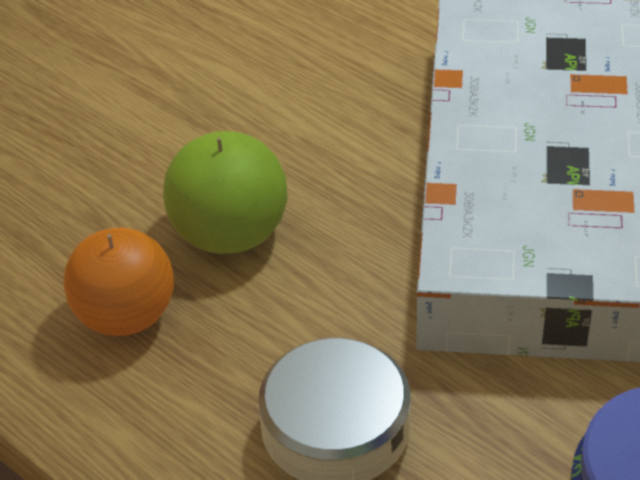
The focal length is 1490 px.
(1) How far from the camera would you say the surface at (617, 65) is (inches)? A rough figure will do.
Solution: 39 inches or so.
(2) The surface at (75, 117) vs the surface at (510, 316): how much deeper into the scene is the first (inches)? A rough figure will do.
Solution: That's about 7 inches.
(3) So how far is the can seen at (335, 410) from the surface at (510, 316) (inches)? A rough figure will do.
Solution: About 5 inches.
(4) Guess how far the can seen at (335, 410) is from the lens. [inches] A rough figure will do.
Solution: The depth is 32 inches.
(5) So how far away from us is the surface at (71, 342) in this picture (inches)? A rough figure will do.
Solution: Its depth is about 36 inches.
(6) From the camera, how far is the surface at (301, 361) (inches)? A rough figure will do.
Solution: Maybe 33 inches.
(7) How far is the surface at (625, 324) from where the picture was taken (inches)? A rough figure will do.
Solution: The camera is 34 inches from the surface at (625, 324).
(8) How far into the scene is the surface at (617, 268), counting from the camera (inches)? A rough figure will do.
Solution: Estimated at 34 inches.
